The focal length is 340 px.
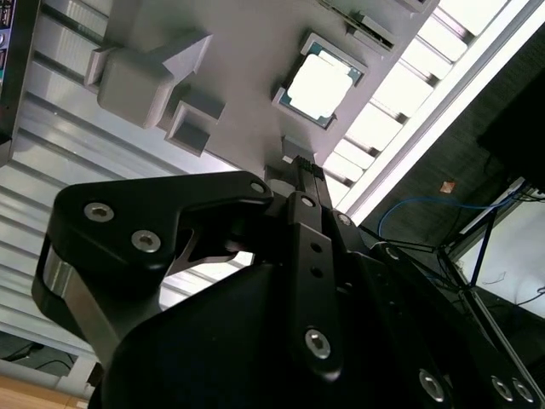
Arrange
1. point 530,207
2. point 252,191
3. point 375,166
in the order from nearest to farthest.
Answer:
point 252,191 → point 375,166 → point 530,207

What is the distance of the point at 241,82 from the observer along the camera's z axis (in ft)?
0.945

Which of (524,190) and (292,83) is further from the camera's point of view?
(524,190)

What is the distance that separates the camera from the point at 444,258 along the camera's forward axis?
4.137 feet

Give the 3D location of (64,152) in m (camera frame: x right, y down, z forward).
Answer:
(-0.206, -0.050, 0.332)

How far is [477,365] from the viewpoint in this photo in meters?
0.081

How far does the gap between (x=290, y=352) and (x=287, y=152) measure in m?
0.240

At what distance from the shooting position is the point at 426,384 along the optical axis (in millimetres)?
65

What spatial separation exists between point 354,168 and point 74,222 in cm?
29.6

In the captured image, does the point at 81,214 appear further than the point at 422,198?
No

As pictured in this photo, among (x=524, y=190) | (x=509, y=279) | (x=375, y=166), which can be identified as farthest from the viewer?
(x=509, y=279)

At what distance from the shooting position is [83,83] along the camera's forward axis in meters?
0.298

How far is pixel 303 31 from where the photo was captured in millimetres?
266

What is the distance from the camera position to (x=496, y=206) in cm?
104.0

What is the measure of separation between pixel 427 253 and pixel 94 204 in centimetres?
147.3

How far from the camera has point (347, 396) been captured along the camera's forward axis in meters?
0.062

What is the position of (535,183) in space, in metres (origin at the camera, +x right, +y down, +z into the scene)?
(0.758, -0.056, 0.959)

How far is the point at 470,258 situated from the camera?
128.9cm

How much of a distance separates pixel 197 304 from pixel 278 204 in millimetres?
61

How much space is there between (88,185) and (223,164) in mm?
256

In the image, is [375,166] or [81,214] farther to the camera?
[375,166]

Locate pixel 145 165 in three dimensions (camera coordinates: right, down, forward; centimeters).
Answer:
(-12.8, -3.8, 33.9)

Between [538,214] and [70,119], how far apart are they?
1.451m
